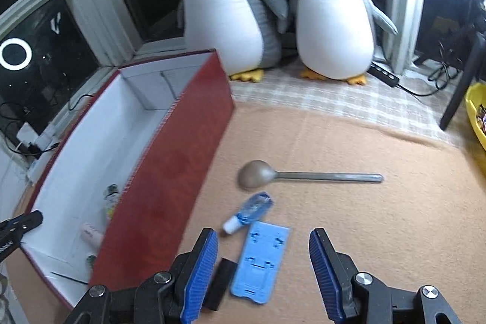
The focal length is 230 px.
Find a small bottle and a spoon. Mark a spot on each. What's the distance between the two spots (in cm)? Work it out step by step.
Small bottle: pixel (256, 207), depth ≈ 23.0 cm
Spoon: pixel (256, 173), depth ≈ 26.2 cm
Offset in the image plane ≈ 3.4 cm
Depth offset = 26.2 - 23.0 = 3.2 cm
Distance = √(offset in the image plane² + depth offset²) = √(3.4² + 3.2²) = 4.7 cm
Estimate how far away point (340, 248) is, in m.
0.210
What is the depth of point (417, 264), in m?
0.183
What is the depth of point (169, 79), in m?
0.311
